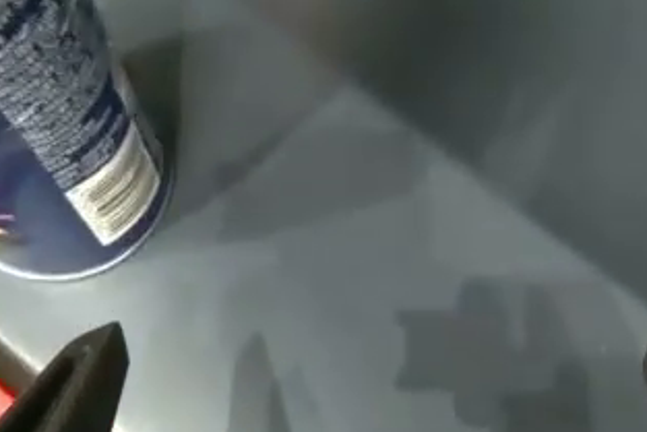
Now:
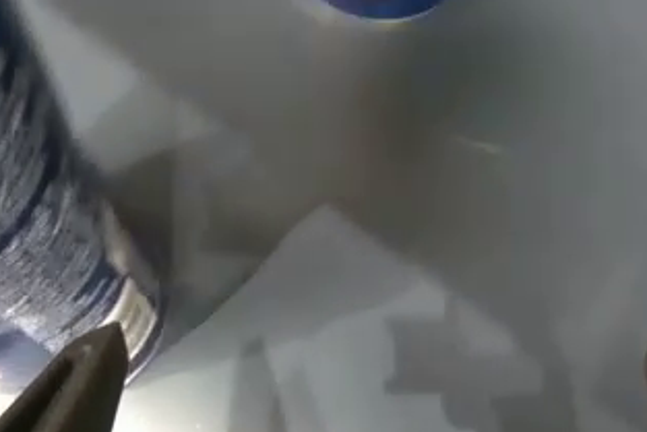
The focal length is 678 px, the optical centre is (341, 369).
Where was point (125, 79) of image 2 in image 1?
out of view
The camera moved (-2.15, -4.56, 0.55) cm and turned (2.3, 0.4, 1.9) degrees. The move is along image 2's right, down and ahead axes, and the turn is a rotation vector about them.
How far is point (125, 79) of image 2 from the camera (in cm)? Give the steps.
Same point in image 1: out of view, so can't triangulate
Depth by eye: about 22.8 cm
